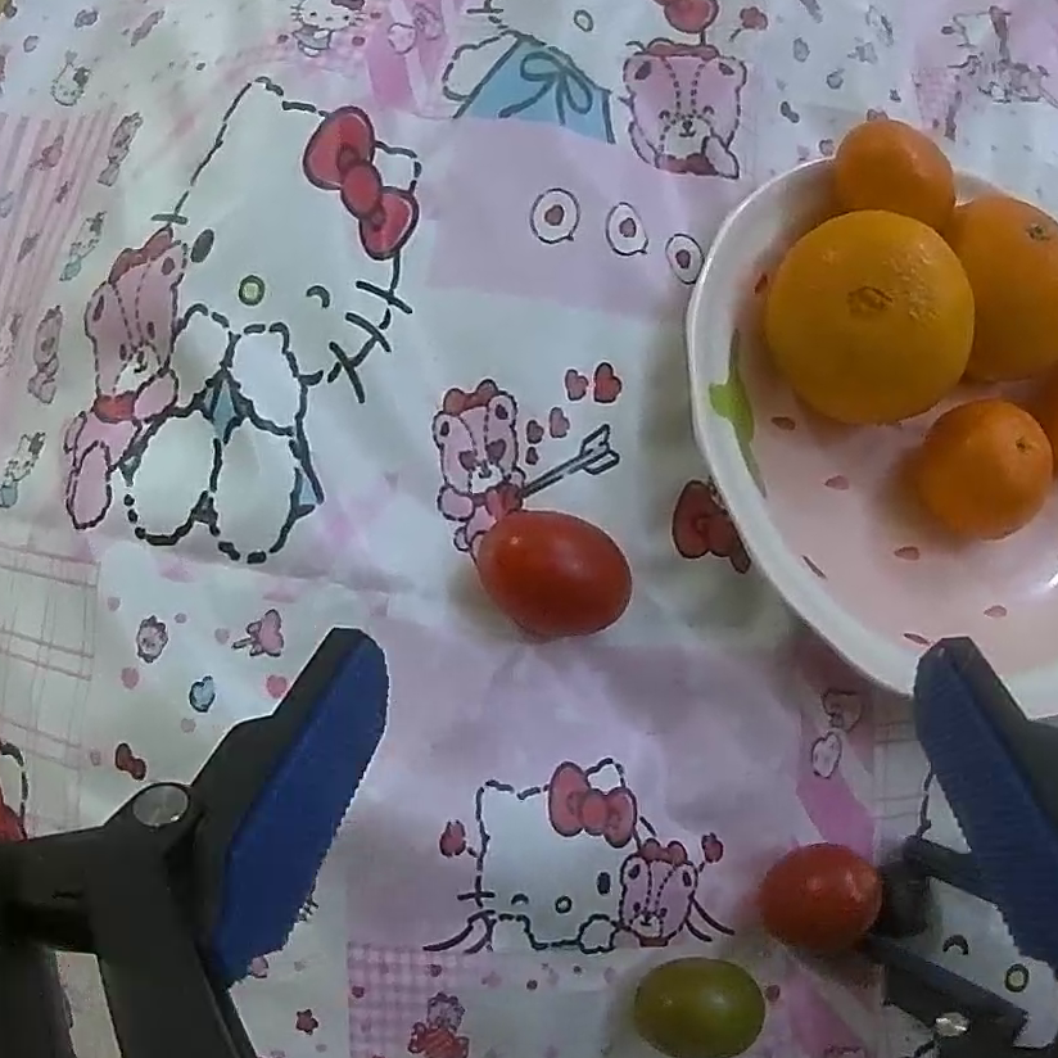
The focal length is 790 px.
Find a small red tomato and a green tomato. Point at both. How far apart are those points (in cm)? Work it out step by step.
Small red tomato: pixel (554, 570), depth ≈ 18.5 cm
Green tomato: pixel (696, 1004), depth ≈ 15.5 cm
Offset in the image plane ≈ 11.1 cm
Depth offset = 18.5 - 15.5 = 3.0 cm
Distance = √(offset in the image plane² + depth offset²) = √(11.1² + 3.0²) = 11.5 cm
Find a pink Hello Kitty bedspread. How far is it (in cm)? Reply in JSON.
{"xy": [419, 13], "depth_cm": 23.7}
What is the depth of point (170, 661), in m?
0.158
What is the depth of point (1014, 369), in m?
0.245
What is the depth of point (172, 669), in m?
0.157
